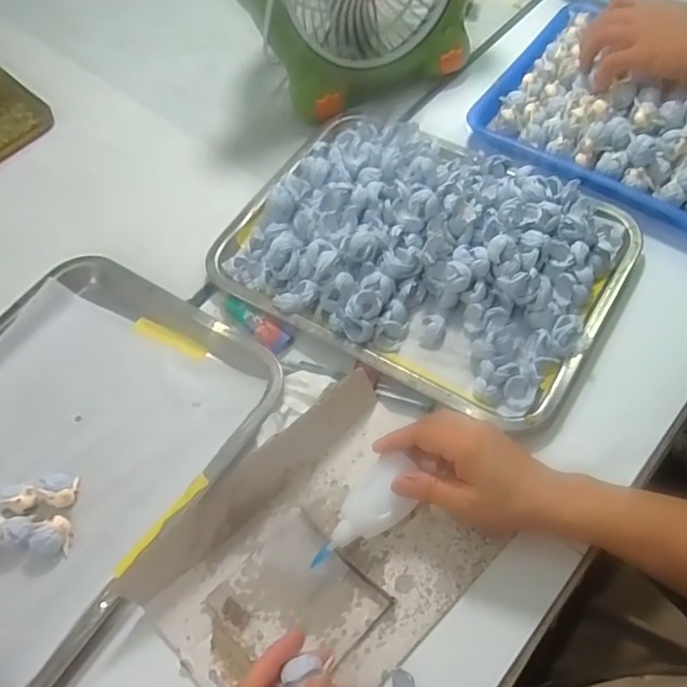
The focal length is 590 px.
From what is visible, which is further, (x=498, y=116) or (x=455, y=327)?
(x=498, y=116)

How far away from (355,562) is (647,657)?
27.2cm

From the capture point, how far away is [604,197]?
558 mm

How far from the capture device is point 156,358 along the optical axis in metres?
0.544

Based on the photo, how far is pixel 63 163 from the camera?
69.6cm

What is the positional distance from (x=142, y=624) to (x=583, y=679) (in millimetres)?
357

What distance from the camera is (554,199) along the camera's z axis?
21.94 inches

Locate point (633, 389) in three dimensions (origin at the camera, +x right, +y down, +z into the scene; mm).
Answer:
(248, 39, 477)

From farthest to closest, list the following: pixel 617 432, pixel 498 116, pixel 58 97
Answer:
1. pixel 58 97
2. pixel 498 116
3. pixel 617 432

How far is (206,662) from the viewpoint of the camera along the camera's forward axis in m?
0.402

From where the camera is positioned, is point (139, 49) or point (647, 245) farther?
point (139, 49)

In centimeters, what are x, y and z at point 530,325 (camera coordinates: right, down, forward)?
(16.5, -1.4, 50.8)

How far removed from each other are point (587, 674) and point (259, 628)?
11.01 inches

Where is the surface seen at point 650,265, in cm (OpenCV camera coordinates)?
(28.7, -7.2, 53.1)

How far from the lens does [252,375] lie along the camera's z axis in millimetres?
517

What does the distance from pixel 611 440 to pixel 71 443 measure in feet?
1.474

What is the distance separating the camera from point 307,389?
19.67 inches

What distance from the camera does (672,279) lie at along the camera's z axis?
524mm

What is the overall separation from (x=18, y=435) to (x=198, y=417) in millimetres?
148

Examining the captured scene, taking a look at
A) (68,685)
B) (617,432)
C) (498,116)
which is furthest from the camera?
(498,116)

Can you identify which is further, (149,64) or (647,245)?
(149,64)

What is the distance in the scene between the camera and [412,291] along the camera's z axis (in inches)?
21.15

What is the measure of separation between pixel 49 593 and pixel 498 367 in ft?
1.274
